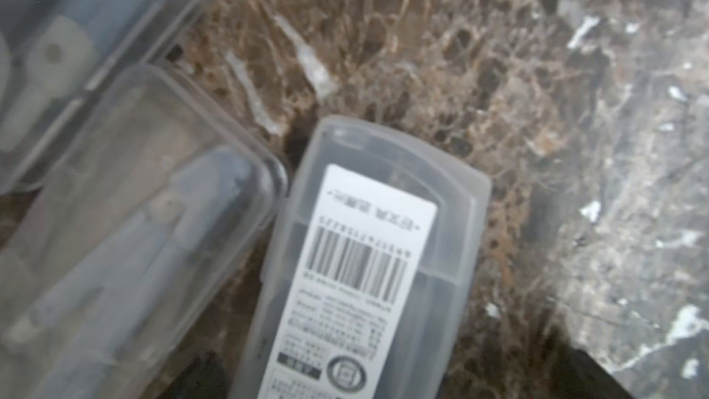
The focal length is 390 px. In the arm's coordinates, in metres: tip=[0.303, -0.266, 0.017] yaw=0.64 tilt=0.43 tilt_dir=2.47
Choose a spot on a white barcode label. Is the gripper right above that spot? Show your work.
White barcode label: at (362, 282)
Where the gripper would land: (391, 372)
Offset right in the image: about -0.004 m
Offset up in the image: about 0.026 m
Image right, in the arm's axes = (cos(yaw), sin(yaw)) = (cos(0.64), sin(0.64)) = (0.802, 0.597)
Image up, in the arm's axes = (-sin(yaw), cos(yaw)) = (-0.597, 0.802)
Move = offset right * image right + offset up * image up = -0.004 * (0.802, 0.597) + 0.026 * (-0.597, 0.802) = (-0.019, 0.018) m
Target = tip + move = (0.303, -0.266) + (-0.019, 0.018) = (0.284, -0.248) m
Distance to move = sqrt((-0.019)^2 + 0.018^2) = 0.026 m
Lined up (within 0.02 m)? 0.026 >= 0.02, so no
